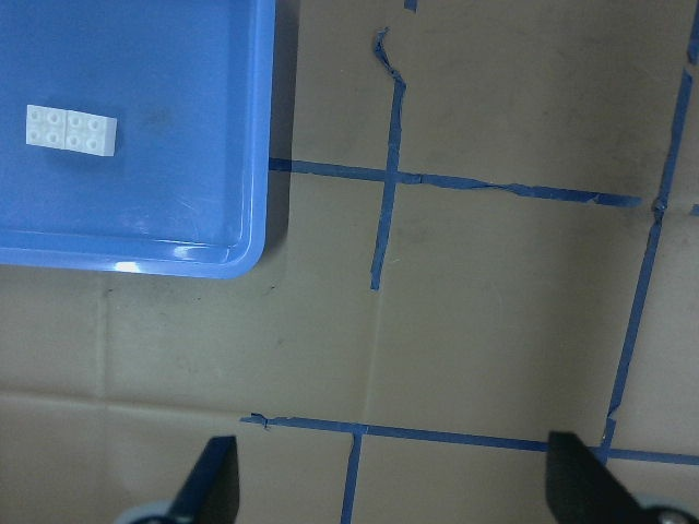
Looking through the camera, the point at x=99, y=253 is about 0.425 m away.
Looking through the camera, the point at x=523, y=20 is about 0.414 m away.
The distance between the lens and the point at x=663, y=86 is 0.423 m.
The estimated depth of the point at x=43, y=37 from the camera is 0.420 m.
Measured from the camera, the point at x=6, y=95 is 0.430 m away.
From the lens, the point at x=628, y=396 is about 0.478 m away.
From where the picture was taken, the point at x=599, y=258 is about 0.452 m away.
